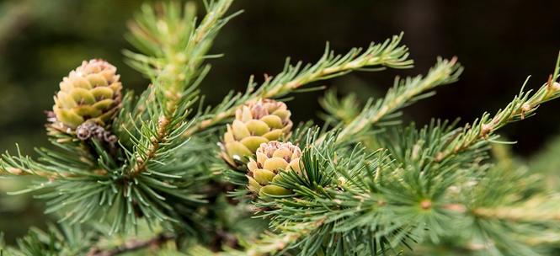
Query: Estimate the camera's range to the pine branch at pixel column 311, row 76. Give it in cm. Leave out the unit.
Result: 31
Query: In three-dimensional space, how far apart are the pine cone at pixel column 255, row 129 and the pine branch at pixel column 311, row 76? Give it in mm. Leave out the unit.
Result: 36
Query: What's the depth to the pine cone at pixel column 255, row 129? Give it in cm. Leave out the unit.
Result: 29
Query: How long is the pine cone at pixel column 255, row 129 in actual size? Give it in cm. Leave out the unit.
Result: 3
